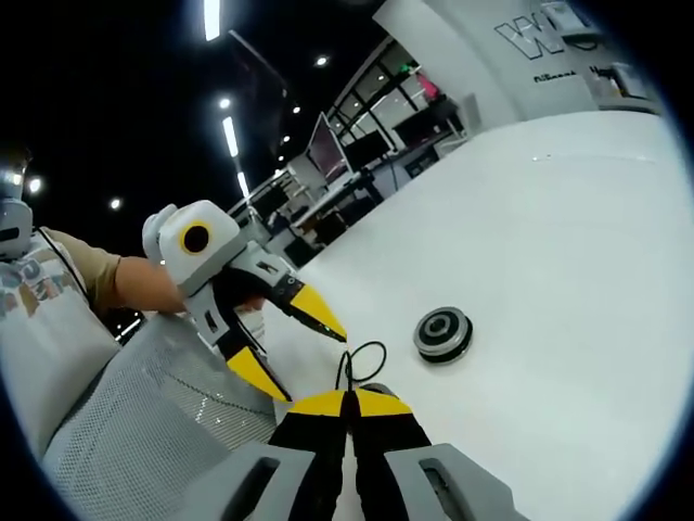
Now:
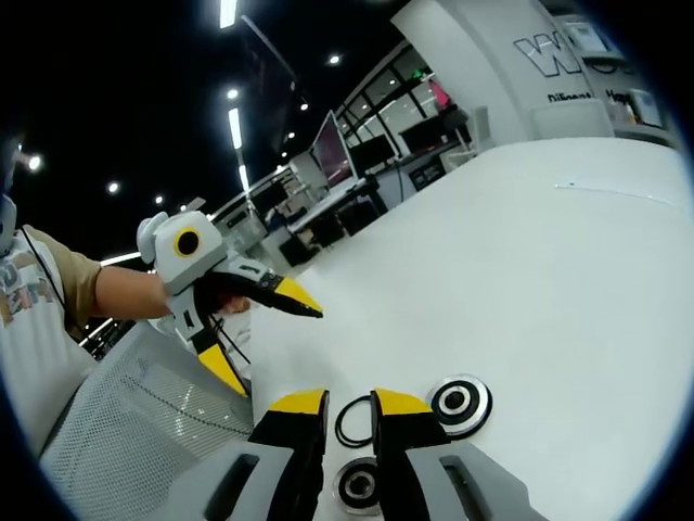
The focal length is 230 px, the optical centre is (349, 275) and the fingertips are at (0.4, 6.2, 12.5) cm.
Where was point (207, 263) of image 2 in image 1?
[223, 257]
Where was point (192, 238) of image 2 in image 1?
[201, 233]
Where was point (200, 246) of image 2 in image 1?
[211, 241]
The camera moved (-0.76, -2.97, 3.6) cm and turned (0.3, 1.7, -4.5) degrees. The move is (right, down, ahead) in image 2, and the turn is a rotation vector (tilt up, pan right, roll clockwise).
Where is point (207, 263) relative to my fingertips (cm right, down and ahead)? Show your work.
Match in image 1: (223, 257)
Lens distortion: too large to triangulate
Estimated depth ~ 20.1 cm
Right of the camera ~ -14.4 cm
Down from the camera ~ -1.3 cm
From the fingertips = (right, down, depth) - fingertips = (-14.4, -1.3, 20.1) - (0.4, 6.2, 12.5) = (-14.8, -7.5, 7.6) cm
Between the fingers? no
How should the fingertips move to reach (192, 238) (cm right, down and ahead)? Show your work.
Match in image 1: (201, 233)
Lens distortion: too large to triangulate
Estimated depth ~ 17.8 cm
Right of the camera ~ -14.8 cm
Down from the camera ~ -3.5 cm
From the fingertips = (right, down, depth) - fingertips = (-14.8, -3.5, 17.8) - (0.4, 6.2, 12.5) = (-15.2, -9.7, 5.3) cm
Between the fingers? no
